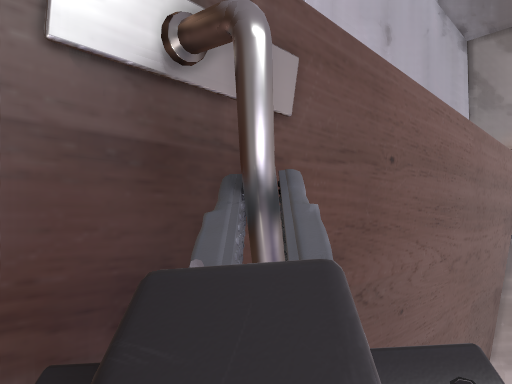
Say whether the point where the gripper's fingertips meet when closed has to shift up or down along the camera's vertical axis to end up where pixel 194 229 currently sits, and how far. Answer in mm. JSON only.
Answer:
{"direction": "down", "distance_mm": 25}

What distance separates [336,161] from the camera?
28.5 centimetres

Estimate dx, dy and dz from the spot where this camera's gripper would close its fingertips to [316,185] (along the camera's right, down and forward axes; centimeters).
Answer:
(4.6, -0.3, 10.1)

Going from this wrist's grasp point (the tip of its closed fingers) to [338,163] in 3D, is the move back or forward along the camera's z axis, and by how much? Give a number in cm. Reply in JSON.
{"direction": "forward", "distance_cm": 11.9}

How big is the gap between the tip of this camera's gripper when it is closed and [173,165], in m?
0.05

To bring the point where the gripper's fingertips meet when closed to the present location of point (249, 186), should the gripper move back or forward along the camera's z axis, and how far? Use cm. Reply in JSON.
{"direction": "back", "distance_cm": 2.7}

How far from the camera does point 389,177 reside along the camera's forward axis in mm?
356

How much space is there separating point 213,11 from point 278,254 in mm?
110

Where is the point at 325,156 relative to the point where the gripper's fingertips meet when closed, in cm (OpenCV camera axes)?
(5.4, -2.7, 10.5)

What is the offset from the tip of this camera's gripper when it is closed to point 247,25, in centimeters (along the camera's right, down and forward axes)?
(-0.7, -6.1, -4.2)

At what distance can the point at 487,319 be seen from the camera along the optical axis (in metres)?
0.80

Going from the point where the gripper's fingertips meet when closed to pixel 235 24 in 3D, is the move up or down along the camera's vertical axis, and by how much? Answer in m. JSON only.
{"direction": "up", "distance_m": 0.063}

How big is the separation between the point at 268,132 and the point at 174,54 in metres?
0.07

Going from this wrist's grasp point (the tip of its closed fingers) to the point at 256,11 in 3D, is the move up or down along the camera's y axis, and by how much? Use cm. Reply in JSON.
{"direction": "up", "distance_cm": 6.7}

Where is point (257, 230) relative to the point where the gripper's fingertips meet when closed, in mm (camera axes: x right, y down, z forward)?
(-3, 20, -20)

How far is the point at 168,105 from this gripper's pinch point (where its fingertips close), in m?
0.07

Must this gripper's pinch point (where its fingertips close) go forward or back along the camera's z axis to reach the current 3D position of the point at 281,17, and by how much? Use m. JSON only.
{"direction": "forward", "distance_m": 0.052}

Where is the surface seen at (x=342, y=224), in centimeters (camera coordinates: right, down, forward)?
(8.0, 3.0, 30.4)

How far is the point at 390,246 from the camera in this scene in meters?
0.38
